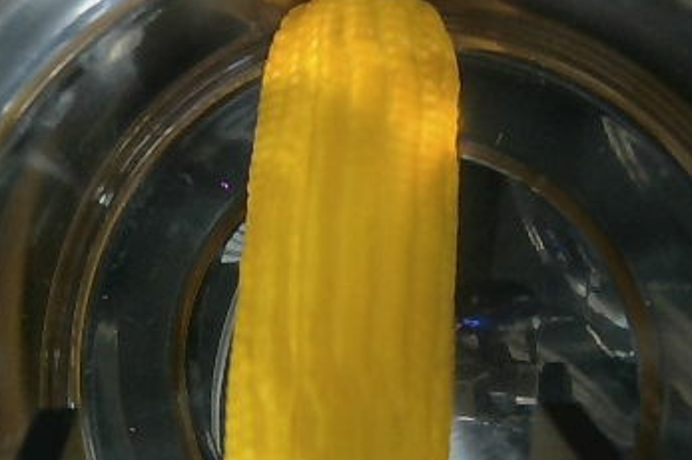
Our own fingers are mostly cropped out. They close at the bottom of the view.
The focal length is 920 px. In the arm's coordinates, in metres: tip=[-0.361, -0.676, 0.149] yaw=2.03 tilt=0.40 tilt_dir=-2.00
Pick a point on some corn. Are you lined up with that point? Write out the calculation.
Corn: at (342, 355)
Where the gripper would land: (326, 421)
Error right in the image ≈ 0.004 m
Error up in the image ≈ 0.013 m
Image right, in the arm's axes = (cos(yaw), sin(yaw)) = (cos(2.03), sin(2.03)) = (-0.443, 0.896)
Image up, in the arm's axes = (-sin(yaw), cos(yaw)) = (-0.896, -0.443)
Move = error right × image right + error up × image up = 0.004 × (-0.443, 0.896) + 0.013 × (-0.896, -0.443) = (-0.013, -0.002) m
New position = tip + move = (-0.361, -0.676) + (-0.013, -0.002) = (-0.374, -0.678) m
Length of the move = √((-0.013)² + (-0.002)²) = 0.013 m
Lined up (within 0.02 m)? 0.013 < 0.02, so yes
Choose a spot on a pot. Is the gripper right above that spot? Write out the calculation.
Pot: at (657, 26)
Where the gripper would land: (326, 421)
Error right in the image ≈ 0.072 m
Error up in the image ≈ 0.080 m
Image right, in the arm's axes = (cos(yaw), sin(yaw)) = (cos(2.03), sin(2.03)) = (-0.443, 0.896)
Image up, in the arm's axes = (-sin(yaw), cos(yaw)) = (-0.896, -0.443)
Move = error right × image right + error up × image up = 0.072 × (-0.443, 0.896) + 0.080 × (-0.896, -0.443) = (-0.104, 0.029) m
New position = tip + move = (-0.361, -0.676) + (-0.104, 0.029) = (-0.465, -0.647) m
Length of the move = √((-0.104)² + 0.029²) = 0.108 m
Lined up (within 0.02 m)? 0.108 ≥ 0.02, so no
